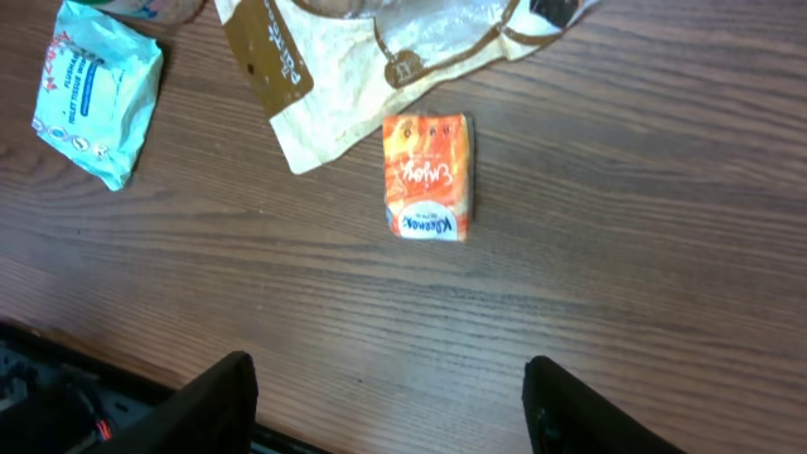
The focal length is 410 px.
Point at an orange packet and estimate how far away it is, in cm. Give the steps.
Pixel: (426, 140)
Edge pixels: (428, 116), (428, 238)
Apparent size = 238 − 116 = 122 px
Real size ≈ 7.2 cm
Depth = focal length × real size ÷ apparent size = 410 × 7.2 ÷ 122 = 24.2 cm
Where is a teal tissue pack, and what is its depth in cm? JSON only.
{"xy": [96, 100], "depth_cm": 29.1}
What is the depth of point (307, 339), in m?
0.34
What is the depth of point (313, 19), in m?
0.23
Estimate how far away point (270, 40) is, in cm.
25.2
